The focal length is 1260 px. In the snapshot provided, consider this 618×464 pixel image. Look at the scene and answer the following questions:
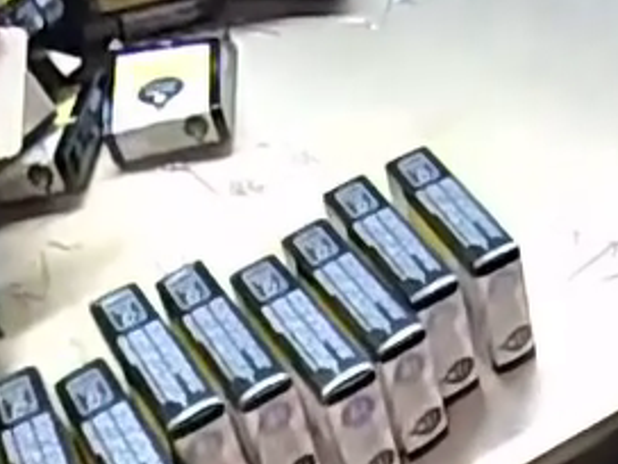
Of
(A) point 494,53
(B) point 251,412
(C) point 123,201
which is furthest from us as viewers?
(A) point 494,53

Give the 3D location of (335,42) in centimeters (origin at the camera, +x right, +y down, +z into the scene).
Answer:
(1.4, -9.8, 65.6)

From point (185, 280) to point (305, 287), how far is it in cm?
4.3

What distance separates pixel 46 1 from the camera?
2.070ft

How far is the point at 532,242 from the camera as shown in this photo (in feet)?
2.15

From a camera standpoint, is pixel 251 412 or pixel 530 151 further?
pixel 530 151

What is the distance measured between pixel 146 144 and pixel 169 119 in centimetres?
1.6

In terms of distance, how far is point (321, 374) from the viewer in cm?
40.5

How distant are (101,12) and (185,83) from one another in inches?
3.53

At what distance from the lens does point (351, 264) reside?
0.43 meters

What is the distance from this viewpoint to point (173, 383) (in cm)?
41.2

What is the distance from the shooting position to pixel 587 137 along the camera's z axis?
25.57 inches

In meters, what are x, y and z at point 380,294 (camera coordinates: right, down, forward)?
(0.024, 0.021, 0.422)

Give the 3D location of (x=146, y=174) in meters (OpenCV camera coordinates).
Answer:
(-0.073, -0.027, 0.591)

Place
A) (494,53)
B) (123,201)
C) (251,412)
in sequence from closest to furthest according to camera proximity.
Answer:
(251,412) < (123,201) < (494,53)

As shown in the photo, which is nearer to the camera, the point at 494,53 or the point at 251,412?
the point at 251,412

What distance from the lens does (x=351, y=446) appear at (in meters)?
0.41

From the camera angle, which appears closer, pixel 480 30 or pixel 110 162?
pixel 110 162

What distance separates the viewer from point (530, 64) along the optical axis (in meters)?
0.65

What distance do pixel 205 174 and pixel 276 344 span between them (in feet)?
0.60

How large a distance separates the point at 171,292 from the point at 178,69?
21.1 cm

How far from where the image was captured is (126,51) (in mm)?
633
